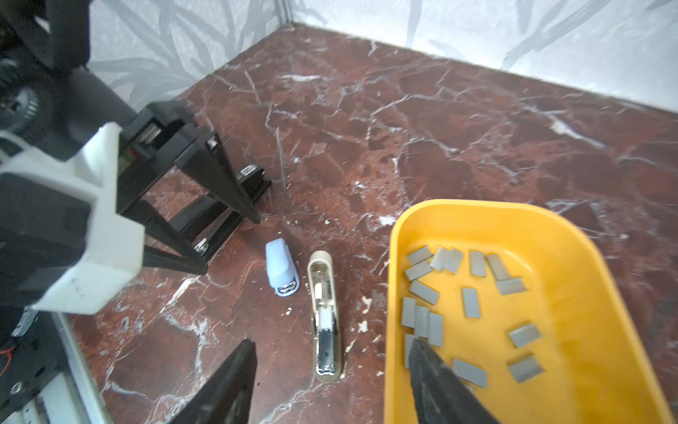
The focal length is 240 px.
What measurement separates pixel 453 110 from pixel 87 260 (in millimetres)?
461

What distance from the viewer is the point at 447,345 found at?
0.744 feet

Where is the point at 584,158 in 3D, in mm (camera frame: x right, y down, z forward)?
(339, -70, 318)

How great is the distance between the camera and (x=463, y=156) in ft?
1.13

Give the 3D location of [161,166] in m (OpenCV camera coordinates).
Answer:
(-0.103, -0.027, 0.146)

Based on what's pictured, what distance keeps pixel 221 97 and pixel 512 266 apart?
57.8 cm

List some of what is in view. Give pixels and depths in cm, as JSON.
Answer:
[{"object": "staples", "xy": [471, 302], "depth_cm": 24.0}, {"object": "yellow tray", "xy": [477, 206], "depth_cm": 23.1}, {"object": "beige stapler", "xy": [325, 316], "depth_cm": 23.8}]

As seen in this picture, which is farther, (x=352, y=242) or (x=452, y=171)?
(x=452, y=171)

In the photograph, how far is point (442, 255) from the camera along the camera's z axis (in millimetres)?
268

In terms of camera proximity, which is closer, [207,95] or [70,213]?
[70,213]

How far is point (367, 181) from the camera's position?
345mm

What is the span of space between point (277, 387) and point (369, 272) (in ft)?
0.47

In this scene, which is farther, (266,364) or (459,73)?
(459,73)

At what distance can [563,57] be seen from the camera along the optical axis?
1.319 feet

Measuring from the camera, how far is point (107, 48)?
47.3 cm

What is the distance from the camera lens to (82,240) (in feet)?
0.29

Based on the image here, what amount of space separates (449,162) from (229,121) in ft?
1.31

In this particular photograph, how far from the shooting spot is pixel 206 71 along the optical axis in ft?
2.04
